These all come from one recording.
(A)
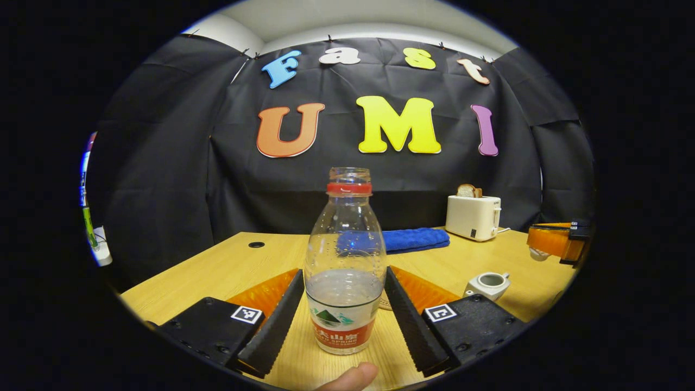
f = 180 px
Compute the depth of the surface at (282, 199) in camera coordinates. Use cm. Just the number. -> 63.0
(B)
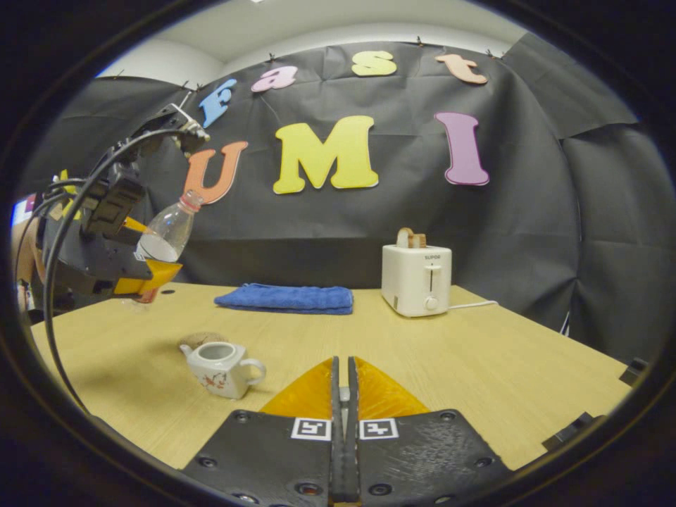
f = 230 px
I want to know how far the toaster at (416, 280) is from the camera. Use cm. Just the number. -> 43.6
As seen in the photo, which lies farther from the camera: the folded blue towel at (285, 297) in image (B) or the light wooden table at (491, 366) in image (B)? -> folded blue towel
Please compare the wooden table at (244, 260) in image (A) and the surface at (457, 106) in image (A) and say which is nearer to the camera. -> wooden table at (244, 260) in image (A)
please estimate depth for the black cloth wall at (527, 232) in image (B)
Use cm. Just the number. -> 53.7
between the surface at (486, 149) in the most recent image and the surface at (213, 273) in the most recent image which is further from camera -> surface at (213, 273) in the most recent image
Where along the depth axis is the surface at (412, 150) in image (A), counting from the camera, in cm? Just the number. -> 63.3
